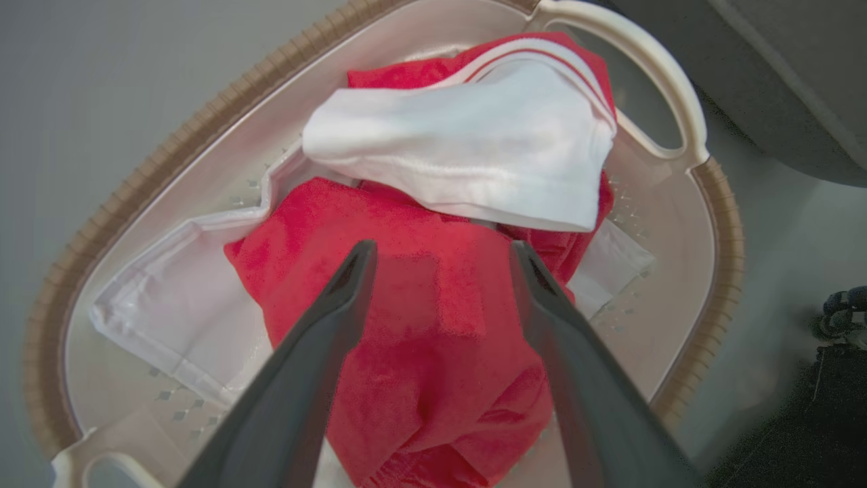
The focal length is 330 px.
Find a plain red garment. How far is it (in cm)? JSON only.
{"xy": [439, 339], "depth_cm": 13.7}
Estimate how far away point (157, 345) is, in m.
0.155
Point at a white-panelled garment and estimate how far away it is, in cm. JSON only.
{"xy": [475, 148], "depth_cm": 13.8}
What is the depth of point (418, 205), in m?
0.163
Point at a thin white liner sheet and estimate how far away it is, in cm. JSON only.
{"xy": [170, 306], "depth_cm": 15.7}
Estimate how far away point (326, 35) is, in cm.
15.0
